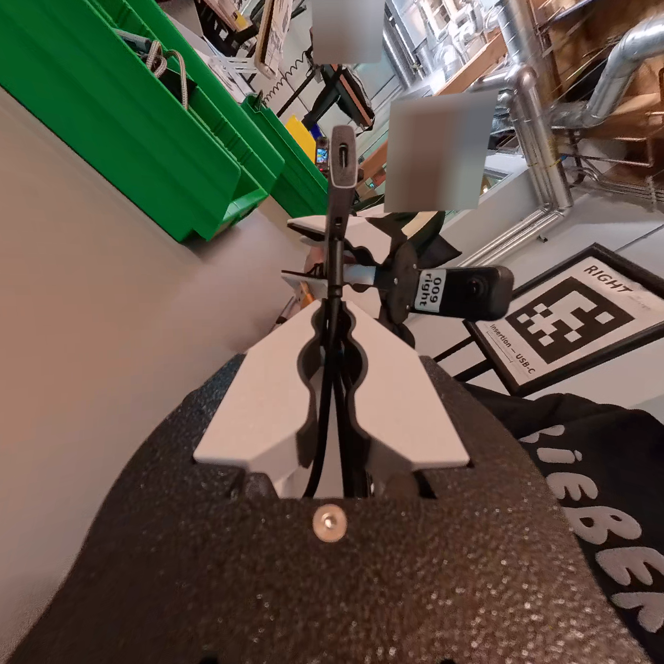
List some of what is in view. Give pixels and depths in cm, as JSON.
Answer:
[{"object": "black plug", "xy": [335, 251], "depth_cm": 12.6}]

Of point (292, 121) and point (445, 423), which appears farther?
point (292, 121)

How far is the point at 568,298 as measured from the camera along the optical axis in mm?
580

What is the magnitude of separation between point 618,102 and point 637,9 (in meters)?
0.964

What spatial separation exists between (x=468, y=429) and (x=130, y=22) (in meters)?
0.544

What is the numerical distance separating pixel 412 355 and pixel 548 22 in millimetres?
4132

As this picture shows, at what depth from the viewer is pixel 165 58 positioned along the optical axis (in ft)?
0.841

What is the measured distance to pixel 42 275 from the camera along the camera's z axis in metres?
0.167

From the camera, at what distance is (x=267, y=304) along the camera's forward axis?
1.154ft

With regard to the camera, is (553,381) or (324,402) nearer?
(324,402)

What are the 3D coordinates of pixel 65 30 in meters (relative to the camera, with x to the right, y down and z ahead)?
(-0.183, -0.207, 0.191)

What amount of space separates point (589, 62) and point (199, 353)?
175.82 inches

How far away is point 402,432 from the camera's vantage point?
0.231 ft

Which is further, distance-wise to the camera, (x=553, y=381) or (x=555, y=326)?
(x=555, y=326)

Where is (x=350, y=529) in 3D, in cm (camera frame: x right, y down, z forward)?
(0.3, 3.5, 5.0)

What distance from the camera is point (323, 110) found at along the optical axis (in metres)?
2.373

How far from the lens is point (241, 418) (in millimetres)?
74

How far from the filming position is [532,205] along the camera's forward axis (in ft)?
11.808
